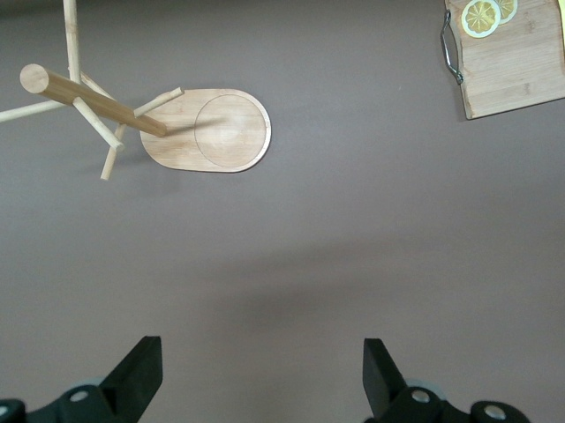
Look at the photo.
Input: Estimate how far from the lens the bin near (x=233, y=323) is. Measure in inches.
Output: no bin in view
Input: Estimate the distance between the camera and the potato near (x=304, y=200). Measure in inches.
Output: not in frame
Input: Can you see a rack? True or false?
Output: true
